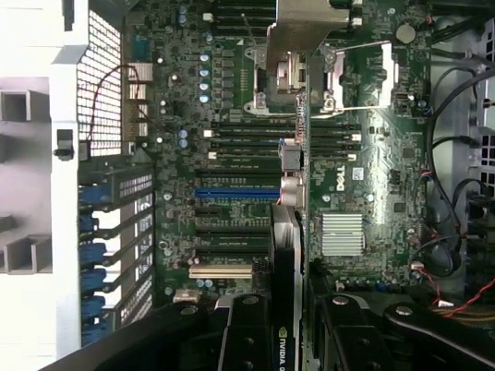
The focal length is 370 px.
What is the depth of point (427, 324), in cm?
9.3
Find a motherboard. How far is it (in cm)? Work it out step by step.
Pixel: (219, 118)
Opposite edges: (141, 148), (423, 130)
Size in the image = √((423 − 141)² + (148 − 130)²) = 283 px
Actual size ≈ 29.2 cm
Distance = focal length × actual size ÷ size in the image = 370 × 29.2 ÷ 283 = 38.2 cm
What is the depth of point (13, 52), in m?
0.38
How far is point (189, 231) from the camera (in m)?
0.38
